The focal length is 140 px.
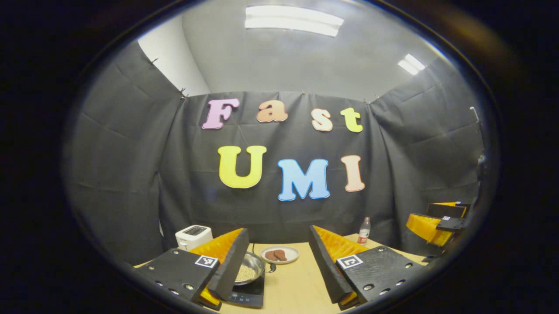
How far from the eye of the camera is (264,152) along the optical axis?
1.02 meters

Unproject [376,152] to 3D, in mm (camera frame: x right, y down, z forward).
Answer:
(836, -62, 990)

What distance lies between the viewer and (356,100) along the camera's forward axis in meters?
1.29

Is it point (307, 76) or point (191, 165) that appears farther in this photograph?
point (307, 76)

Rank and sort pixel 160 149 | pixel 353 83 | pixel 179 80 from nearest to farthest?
1. pixel 160 149
2. pixel 179 80
3. pixel 353 83

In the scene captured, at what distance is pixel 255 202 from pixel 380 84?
320.2 cm

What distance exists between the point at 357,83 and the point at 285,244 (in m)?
3.07

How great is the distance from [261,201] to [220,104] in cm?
105.3

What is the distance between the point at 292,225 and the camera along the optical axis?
0.88m

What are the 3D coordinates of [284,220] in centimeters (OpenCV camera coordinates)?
(3.4, 49.0, 89.0)

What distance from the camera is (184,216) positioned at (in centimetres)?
79.1

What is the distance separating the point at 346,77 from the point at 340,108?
1528 mm

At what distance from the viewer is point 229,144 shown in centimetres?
101.4

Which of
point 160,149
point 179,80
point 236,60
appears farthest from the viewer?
point 236,60

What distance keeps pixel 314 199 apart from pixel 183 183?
0.98 metres

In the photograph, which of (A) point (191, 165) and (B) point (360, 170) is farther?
(B) point (360, 170)

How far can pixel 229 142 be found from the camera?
1020 mm

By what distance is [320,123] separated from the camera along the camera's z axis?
45.62 inches

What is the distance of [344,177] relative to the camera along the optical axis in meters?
1.00

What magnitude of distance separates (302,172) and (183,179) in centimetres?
90.5

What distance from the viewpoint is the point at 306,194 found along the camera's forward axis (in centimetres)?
95.8

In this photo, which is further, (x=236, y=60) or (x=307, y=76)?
(x=307, y=76)

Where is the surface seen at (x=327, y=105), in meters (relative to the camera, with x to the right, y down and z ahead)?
(0.482, -0.614, 1.247)
